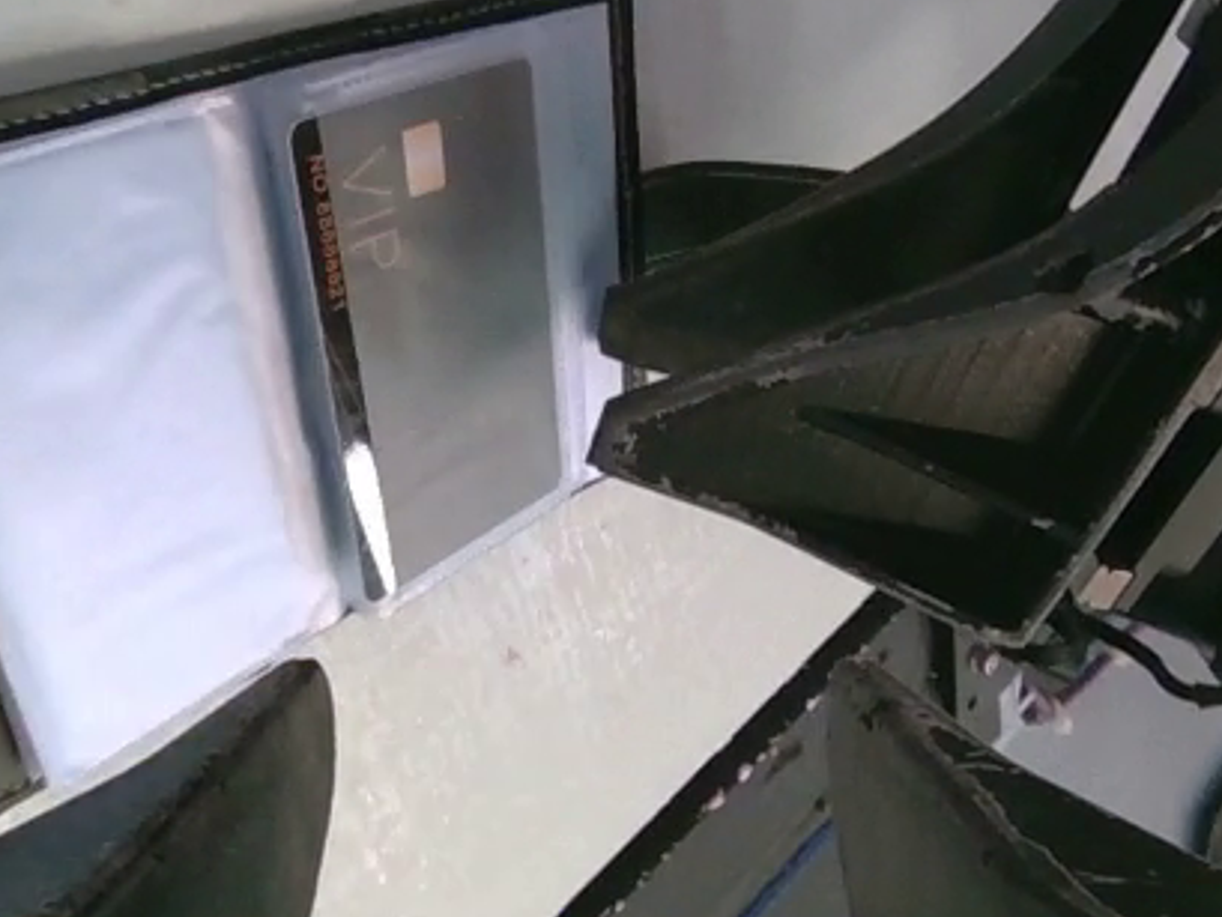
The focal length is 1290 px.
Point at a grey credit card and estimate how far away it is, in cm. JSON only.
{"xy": [410, 165], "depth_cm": 21.4}
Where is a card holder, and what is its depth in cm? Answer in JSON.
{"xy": [67, 422], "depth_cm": 19.0}
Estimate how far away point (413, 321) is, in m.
0.225
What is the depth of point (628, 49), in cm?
24.3
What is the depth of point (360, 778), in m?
0.266
